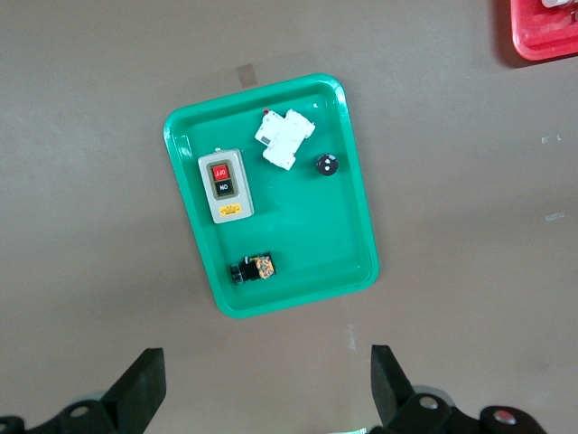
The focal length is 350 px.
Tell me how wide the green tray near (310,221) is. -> Somewhere near 10.3 inches.
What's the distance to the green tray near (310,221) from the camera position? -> The depth is 21.9 inches.
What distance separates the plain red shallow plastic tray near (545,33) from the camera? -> 19.7 inches or so.
